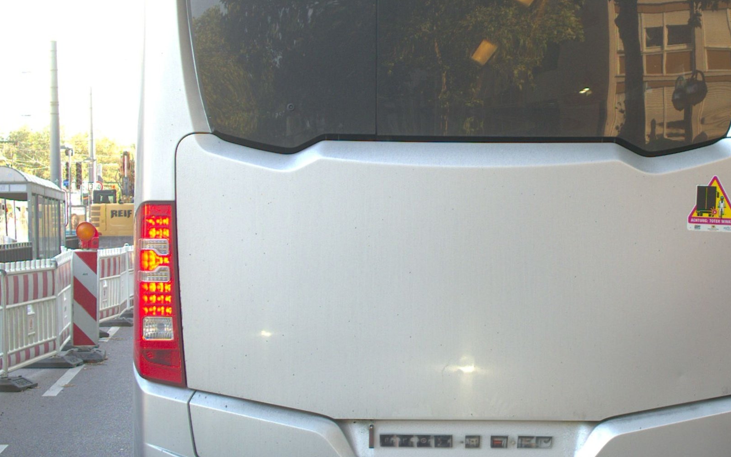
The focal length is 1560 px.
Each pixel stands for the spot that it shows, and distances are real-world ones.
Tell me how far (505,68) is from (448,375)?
1.13 metres

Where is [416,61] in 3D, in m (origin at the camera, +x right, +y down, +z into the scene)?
(0.19, -0.60, 5.69)

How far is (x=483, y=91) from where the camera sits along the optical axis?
18.6 ft

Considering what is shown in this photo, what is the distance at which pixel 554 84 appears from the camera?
18.5 feet

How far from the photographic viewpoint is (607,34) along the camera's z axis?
570 centimetres

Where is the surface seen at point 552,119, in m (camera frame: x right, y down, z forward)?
(0.68, -0.39, 5.66)

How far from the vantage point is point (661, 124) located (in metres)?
5.70

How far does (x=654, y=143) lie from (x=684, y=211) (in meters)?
0.28

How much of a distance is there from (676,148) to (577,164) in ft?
1.22

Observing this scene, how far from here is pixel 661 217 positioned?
5.68 m

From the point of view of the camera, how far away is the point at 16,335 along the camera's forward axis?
1383 cm

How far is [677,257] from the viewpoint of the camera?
18.7ft

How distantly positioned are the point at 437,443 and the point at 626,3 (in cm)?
176

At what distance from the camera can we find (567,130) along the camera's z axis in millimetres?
5668

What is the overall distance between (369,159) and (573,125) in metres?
0.75

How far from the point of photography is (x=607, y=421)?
18.8ft

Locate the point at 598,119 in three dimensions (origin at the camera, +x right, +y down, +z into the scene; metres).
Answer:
(0.85, -0.39, 5.69)

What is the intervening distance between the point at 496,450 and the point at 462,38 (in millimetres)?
1501
